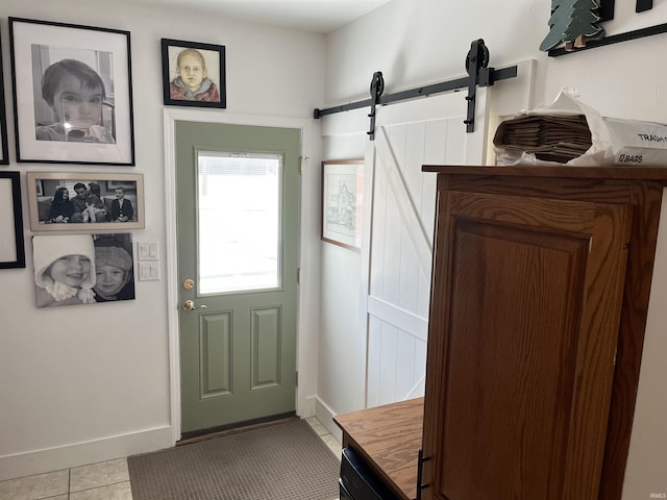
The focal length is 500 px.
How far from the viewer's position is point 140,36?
2.75m

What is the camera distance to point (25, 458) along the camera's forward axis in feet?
9.21

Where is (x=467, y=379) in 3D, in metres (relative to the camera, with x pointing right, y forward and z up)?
(0.29, 1.07, -0.28)

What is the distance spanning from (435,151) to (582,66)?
2.37 feet

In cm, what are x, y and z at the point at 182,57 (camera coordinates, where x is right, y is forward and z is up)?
(-86, 285, 110)

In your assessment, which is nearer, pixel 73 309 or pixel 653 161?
pixel 653 161

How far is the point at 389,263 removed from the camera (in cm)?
255

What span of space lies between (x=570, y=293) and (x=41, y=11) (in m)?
2.84

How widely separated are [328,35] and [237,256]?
59.9 inches

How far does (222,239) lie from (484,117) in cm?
185

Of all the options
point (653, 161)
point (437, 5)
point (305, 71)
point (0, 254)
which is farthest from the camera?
point (305, 71)

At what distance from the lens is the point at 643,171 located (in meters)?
0.71

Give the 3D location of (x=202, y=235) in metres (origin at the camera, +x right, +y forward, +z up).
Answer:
(-0.81, 3.11, 0.09)

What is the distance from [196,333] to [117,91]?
1502mm

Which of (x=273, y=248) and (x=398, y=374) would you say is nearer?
(x=398, y=374)

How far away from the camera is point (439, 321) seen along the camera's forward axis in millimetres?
1138

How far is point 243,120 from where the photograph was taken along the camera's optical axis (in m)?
3.05

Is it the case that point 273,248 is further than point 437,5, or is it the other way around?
point 273,248

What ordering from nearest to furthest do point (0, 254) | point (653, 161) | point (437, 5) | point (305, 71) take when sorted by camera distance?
point (653, 161) → point (437, 5) → point (0, 254) → point (305, 71)

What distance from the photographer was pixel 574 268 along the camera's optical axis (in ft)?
2.68

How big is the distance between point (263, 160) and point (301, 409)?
1.75 metres

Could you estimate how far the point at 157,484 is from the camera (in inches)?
108

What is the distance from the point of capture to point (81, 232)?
9.06ft
